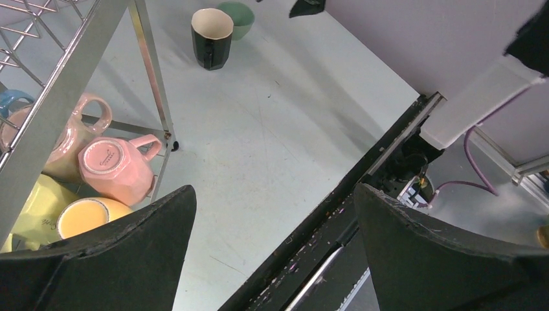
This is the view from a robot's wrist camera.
[request] Along the line the hand is pointing, how far ahead of the fingertips does the dish rack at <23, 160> lie?
[reply] 1.4 cm
[request] distance gripper fingertips→the yellow mug at <92, 212>?
[reply] 29.1 cm
[request] How far apart sideways are the gripper tips and the pink mug at <115, 166>, and in what direction?
[reply] left by 20.2 cm
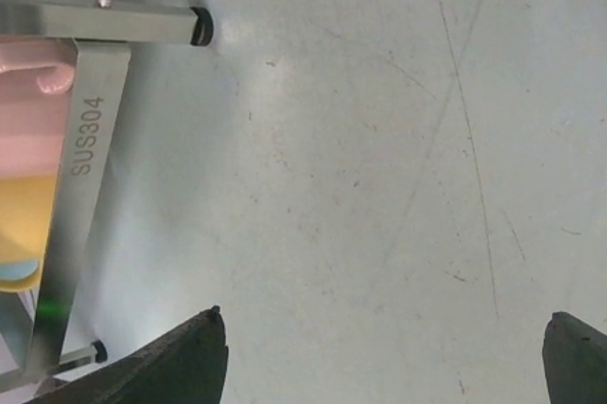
[request] Along the line the hand is pointing, how far ahead of the fingertips does the yellow cup lie?
[reply] 19.5 cm
[request] How far apart sideways are the gripper tips and the yellow cup, and in what direction?
[reply] left by 25.8 cm
